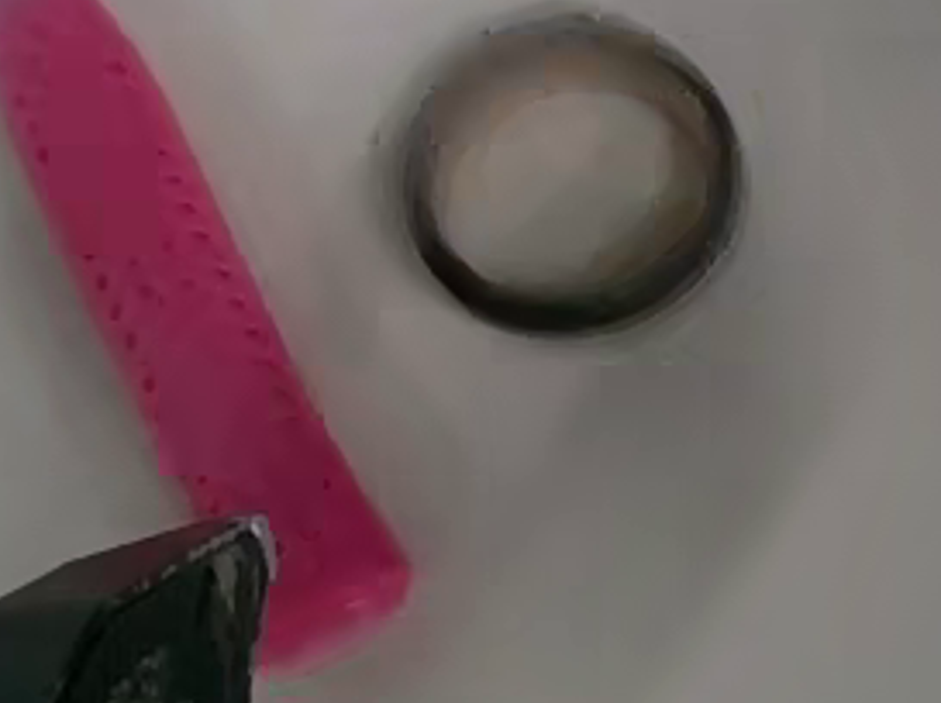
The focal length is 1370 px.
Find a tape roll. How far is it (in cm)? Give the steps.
Location: (570, 218)
Endpoints: (419, 250), (718, 100)
Size in the image = √((718 − 419)² + (250 − 100)²) = 335 px
Actual size ≈ 4.2 cm
Depth = focal length × actual size / size in the image = 1370 × 4.2 / 335 = 17.2 cm
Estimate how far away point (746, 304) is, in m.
0.167
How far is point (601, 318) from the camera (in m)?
0.167
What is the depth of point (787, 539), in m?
0.161
